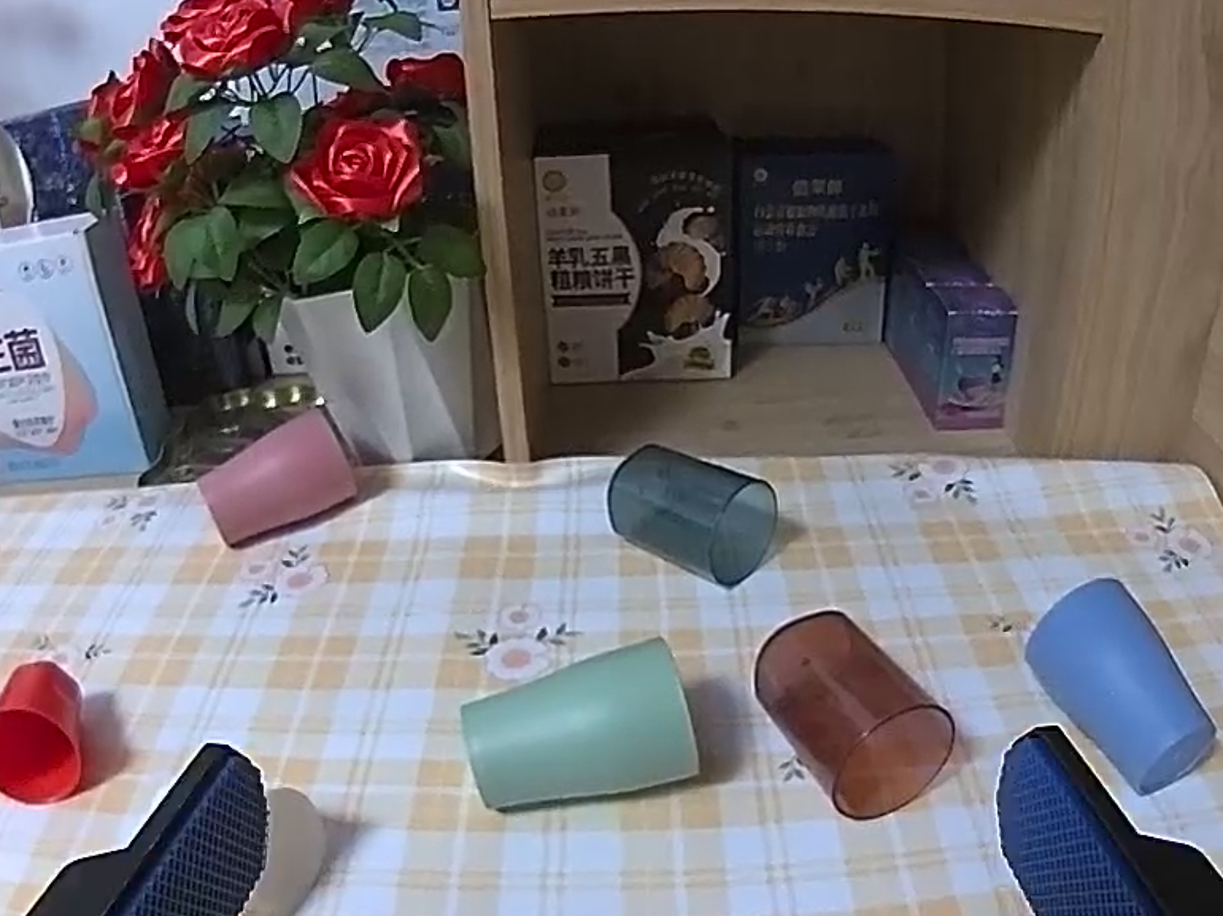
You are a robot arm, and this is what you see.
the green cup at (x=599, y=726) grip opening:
6.4 cm
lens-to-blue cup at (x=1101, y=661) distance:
46.4 cm
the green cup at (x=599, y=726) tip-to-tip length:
10.4 cm
